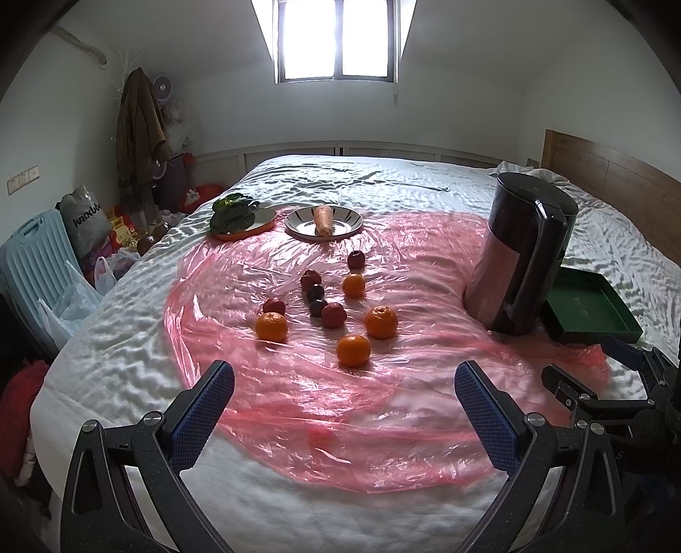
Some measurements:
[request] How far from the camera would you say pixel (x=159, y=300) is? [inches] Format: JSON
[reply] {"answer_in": 15.0}
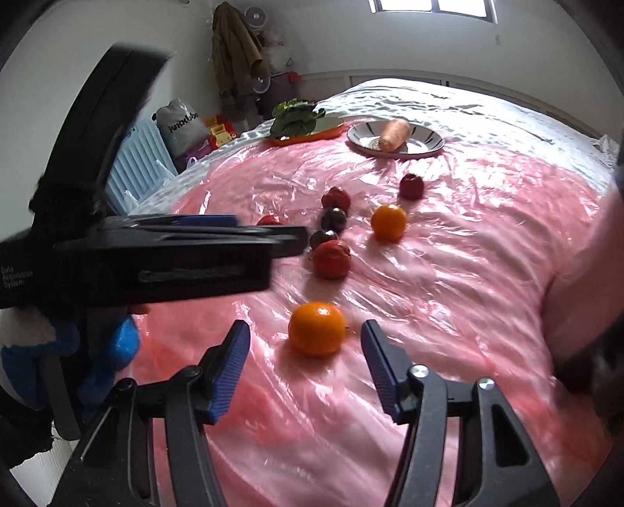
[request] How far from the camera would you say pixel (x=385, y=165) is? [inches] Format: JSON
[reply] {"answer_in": 12.7}
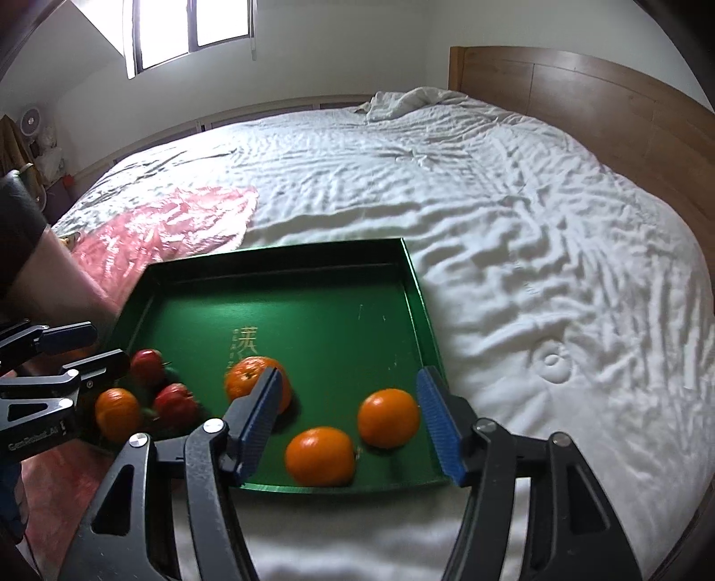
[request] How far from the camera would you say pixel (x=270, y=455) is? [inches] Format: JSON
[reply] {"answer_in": 6.3}
